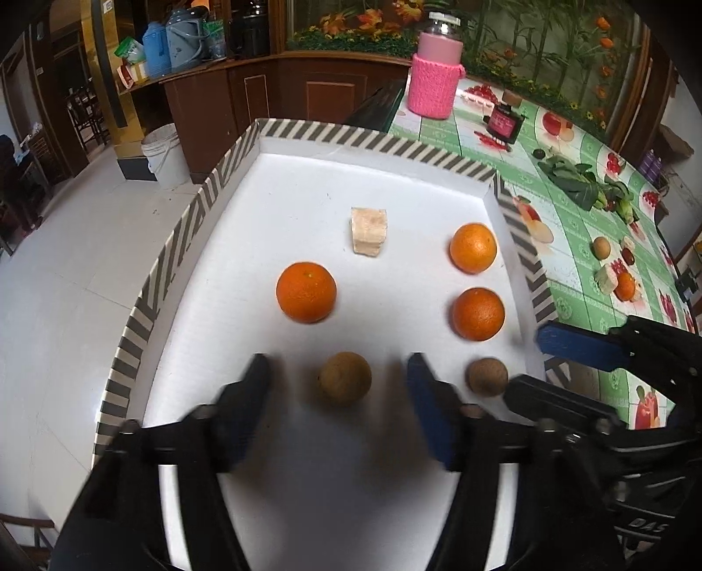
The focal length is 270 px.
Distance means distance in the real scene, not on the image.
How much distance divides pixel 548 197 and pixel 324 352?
0.342 m

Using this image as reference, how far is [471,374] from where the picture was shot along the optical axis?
129 millimetres

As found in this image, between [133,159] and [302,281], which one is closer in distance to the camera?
[302,281]

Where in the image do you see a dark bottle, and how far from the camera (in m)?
(503, 120), 0.314 m

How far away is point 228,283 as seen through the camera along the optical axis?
0.484 feet

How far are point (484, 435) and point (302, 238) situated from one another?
14.9 cm

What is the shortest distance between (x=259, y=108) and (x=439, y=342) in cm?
137.6

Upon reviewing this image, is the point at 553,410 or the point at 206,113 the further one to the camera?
the point at 206,113

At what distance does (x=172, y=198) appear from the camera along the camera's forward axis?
1352mm

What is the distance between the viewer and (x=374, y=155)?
21.1 centimetres

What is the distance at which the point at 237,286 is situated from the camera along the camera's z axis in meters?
0.147

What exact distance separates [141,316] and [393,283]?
0.138 m

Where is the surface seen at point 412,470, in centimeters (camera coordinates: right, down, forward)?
(3.6, 8.8, 10.6)

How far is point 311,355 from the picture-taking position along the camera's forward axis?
13.3 centimetres

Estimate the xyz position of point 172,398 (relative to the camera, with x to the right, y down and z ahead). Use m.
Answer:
(-0.082, 0.055, 0.108)

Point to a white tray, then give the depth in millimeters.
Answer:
(246,145), 184 millimeters

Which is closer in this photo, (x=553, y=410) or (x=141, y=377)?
(x=553, y=410)

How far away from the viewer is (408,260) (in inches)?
6.82

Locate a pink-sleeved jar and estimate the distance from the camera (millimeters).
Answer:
[434, 75], 287 millimeters

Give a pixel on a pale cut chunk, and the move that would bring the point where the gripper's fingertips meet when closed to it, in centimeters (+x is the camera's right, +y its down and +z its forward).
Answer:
[369, 231], offset (1.8, -6.7, 2.3)

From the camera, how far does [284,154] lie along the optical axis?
21.7cm
